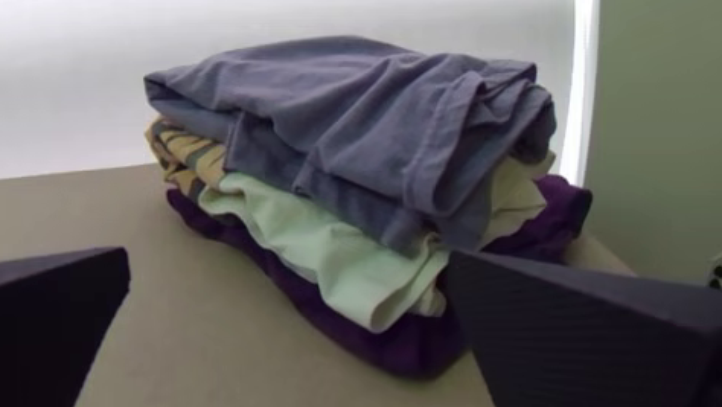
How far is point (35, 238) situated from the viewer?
15.21 inches

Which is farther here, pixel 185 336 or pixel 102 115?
pixel 102 115

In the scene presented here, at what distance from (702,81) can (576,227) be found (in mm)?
743

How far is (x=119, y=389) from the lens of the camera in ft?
0.82

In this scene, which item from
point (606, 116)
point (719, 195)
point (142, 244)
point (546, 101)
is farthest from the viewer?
point (719, 195)

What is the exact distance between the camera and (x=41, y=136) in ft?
1.81

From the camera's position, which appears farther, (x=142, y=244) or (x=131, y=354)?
(x=142, y=244)

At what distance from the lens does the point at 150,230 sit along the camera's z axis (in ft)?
1.33

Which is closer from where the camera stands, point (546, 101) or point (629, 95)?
point (546, 101)

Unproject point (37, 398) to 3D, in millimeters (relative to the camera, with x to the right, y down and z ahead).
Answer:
(-48, 33, 66)

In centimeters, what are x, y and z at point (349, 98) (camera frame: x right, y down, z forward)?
(-0.7, -6.4, 31.7)

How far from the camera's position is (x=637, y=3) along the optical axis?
28.08 inches

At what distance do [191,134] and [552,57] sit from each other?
1.812ft

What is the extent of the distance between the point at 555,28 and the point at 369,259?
0.56 m

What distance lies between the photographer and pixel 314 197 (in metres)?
0.32

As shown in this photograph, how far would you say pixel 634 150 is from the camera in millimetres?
832

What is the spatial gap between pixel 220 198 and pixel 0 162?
15.90 inches

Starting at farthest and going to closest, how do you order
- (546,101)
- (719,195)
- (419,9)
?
(719,195) → (419,9) → (546,101)

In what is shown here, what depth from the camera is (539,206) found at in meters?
0.33

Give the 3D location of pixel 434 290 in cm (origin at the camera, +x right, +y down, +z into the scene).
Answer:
(4.1, 4.8, 28.5)

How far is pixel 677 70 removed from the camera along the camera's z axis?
0.80m

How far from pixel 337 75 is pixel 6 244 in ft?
1.02

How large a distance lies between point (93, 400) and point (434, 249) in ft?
0.67
